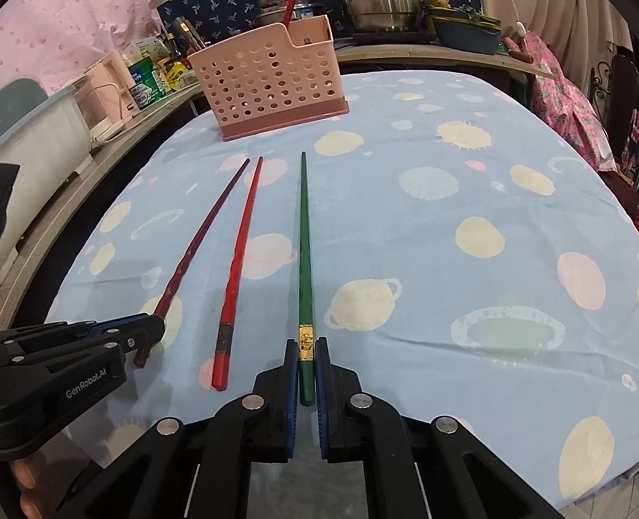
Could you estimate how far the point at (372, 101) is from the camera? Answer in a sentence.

Looking through the camera, the point at (372, 101) is about 34.9 centimeters away.

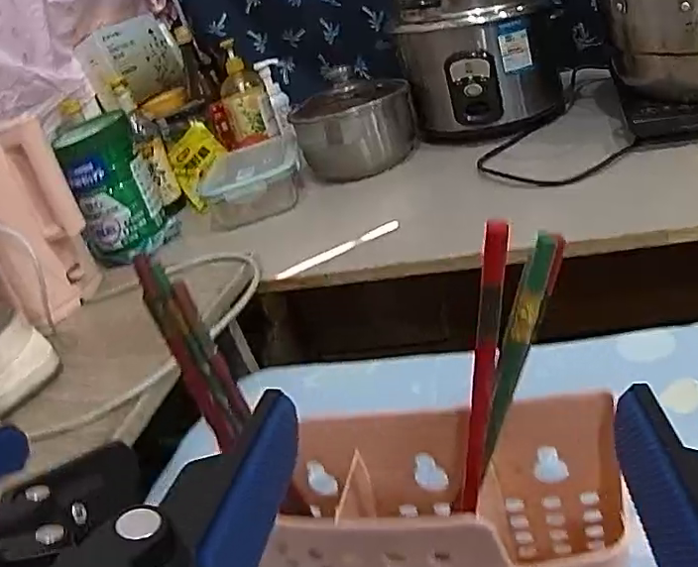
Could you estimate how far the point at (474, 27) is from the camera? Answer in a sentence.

Looking through the camera, the point at (474, 27) is about 77.9 centimeters away.

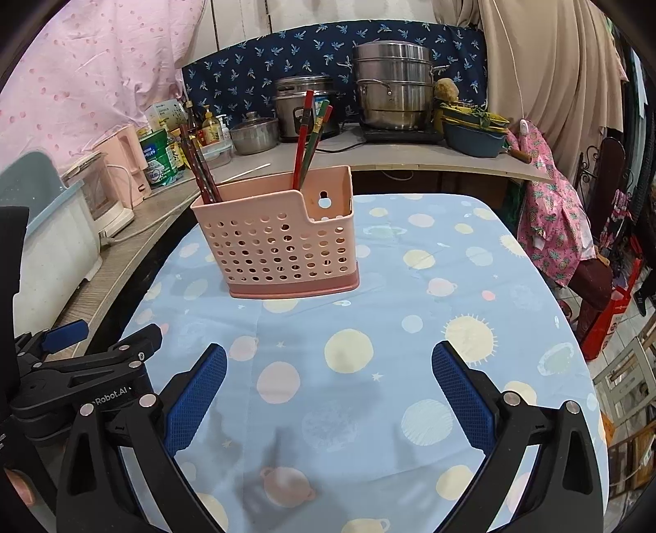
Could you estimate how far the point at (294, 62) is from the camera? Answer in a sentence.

Looking through the camera, the point at (294, 62) is about 81.9 centimeters away.

